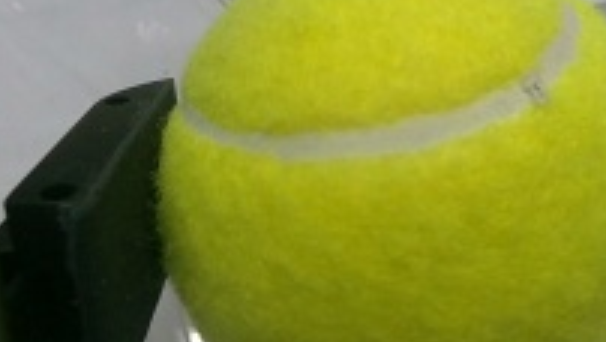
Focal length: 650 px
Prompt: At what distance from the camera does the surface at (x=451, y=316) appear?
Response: Its depth is about 7.1 cm.

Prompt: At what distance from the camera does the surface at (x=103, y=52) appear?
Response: Its depth is about 18.5 cm.

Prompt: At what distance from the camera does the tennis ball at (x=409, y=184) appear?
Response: Its depth is about 6.9 cm.

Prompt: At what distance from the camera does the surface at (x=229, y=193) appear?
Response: Its depth is about 7.9 cm.

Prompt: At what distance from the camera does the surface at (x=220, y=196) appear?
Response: Its depth is about 8.0 cm.

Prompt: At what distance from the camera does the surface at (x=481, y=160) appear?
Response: Its depth is about 6.8 cm.

